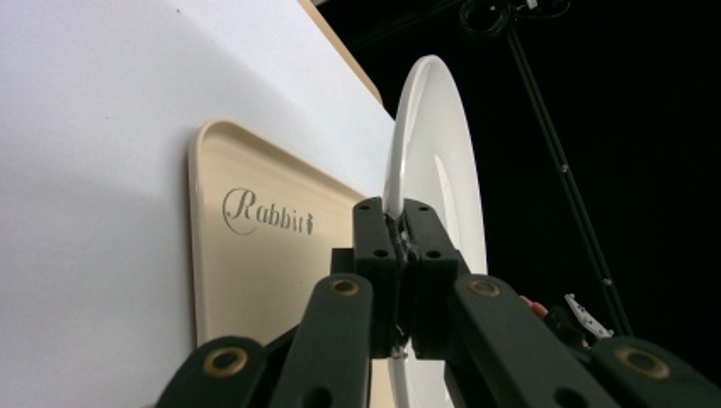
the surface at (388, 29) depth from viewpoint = 105.4 cm
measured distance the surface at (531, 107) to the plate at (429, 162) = 83.9 cm
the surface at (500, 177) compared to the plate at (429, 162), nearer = The plate at (429, 162)
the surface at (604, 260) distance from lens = 95.1 cm
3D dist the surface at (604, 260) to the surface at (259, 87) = 99.8 cm
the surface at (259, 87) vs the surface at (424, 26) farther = The surface at (424, 26)
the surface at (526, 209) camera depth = 100.4 cm
